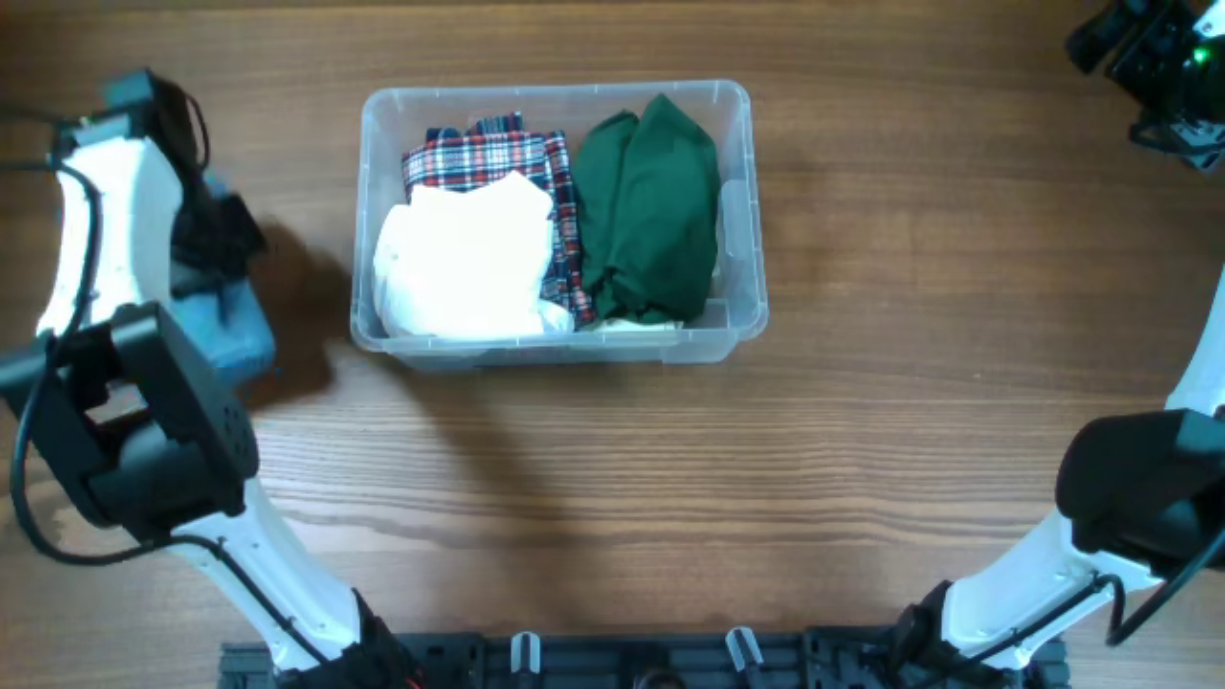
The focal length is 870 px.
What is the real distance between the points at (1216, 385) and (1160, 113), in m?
0.282
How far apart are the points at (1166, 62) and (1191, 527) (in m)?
0.332
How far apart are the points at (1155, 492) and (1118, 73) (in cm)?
32.6
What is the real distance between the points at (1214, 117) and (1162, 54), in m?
0.063
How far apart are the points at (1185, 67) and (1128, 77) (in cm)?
3.9
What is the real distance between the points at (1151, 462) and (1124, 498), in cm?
3.6
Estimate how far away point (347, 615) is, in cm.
67.2
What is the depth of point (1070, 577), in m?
0.549
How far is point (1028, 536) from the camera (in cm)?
60.2
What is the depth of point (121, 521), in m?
0.507
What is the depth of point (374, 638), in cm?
69.7
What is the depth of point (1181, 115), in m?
0.611
